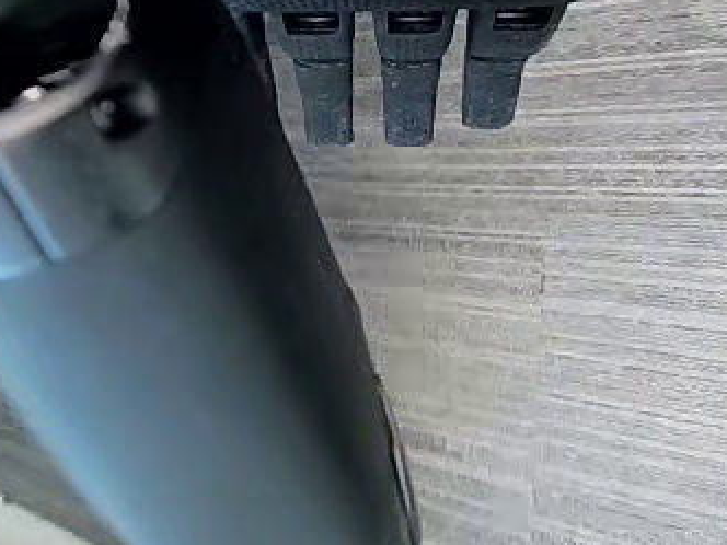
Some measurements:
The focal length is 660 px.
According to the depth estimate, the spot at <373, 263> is 0.747 m from the camera.
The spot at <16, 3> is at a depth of 0.050 m.
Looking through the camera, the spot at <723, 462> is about 0.577 m away.
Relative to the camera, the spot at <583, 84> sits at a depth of 0.603 m.
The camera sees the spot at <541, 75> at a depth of 0.624 m.
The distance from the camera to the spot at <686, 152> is 0.564 m.
